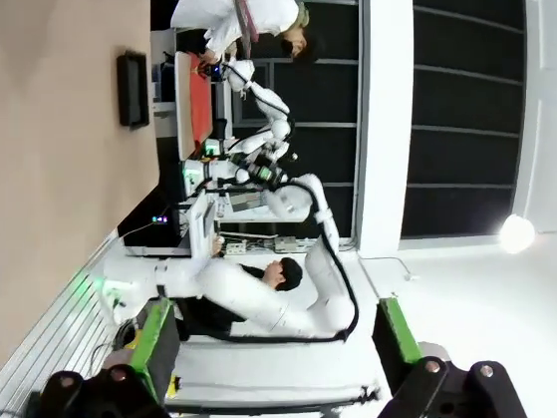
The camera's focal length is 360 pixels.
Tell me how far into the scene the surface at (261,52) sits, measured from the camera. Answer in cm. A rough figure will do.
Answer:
436
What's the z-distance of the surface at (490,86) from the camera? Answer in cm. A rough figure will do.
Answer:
449
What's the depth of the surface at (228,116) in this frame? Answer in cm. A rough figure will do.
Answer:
424
